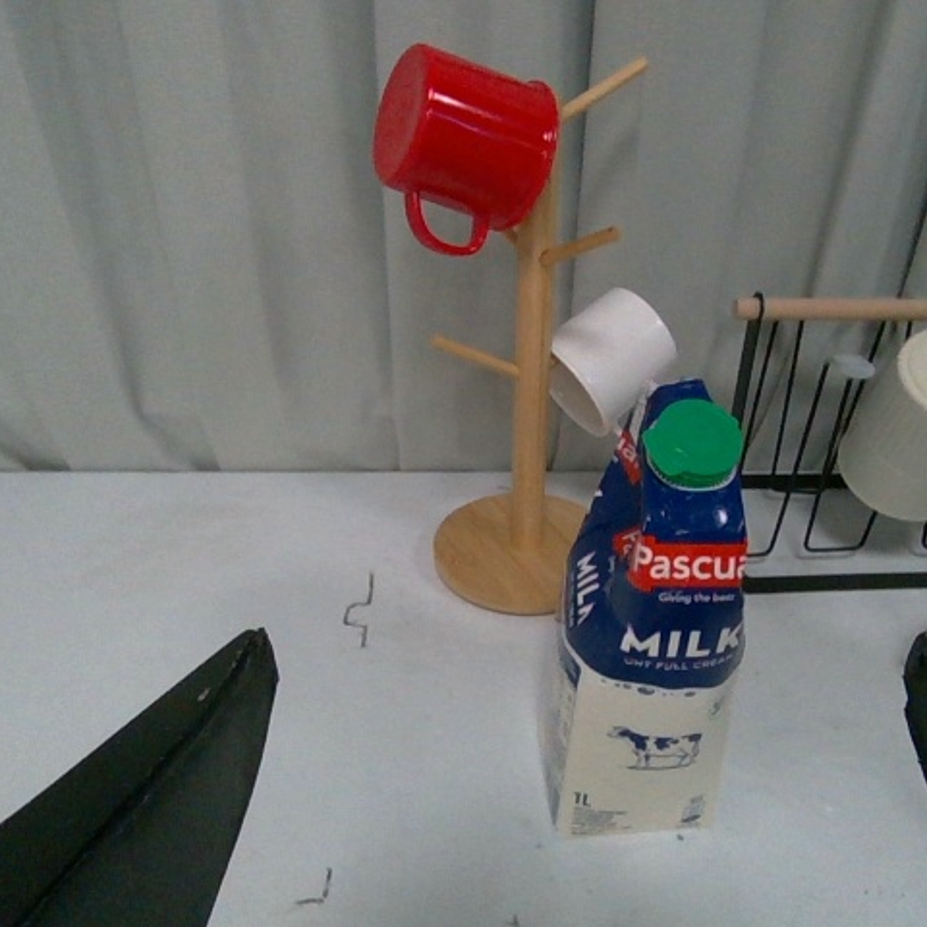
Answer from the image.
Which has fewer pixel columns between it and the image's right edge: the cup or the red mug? the cup
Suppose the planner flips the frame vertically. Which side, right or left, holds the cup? right
